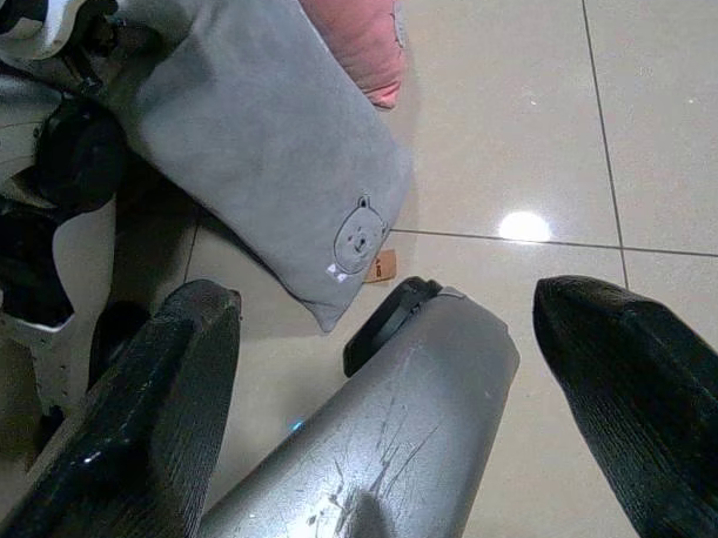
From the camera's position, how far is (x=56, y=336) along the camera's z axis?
429 millimetres

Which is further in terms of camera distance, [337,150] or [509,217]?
[509,217]

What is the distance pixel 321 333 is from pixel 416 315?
394 mm

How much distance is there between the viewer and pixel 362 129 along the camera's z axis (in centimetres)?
50.2

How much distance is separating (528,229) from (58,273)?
525 mm

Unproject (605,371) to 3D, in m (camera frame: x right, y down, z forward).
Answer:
(0.040, 0.017, 0.077)

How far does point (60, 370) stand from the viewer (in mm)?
475

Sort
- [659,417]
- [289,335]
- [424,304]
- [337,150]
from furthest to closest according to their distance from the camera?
[289,335], [337,150], [424,304], [659,417]

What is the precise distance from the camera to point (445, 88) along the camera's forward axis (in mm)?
680

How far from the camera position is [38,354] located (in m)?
0.452

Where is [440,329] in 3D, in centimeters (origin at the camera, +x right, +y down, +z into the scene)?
(3.3, 2.4, 19.3)

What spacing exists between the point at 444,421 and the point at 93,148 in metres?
0.323

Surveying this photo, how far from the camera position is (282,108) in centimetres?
41.3

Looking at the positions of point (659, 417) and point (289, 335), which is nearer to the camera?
point (659, 417)

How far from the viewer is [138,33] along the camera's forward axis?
1.054ft

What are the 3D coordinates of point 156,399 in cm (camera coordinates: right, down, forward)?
(-2.6, 1.7, 6.2)

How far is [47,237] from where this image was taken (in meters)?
0.370

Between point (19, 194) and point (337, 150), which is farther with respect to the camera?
point (337, 150)

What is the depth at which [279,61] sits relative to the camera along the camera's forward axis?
0.399 meters

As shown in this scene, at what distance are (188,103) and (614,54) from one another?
2.088ft

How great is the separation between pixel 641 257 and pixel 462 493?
0.559 m

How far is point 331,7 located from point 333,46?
6.3 cm

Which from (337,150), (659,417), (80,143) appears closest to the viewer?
(659,417)
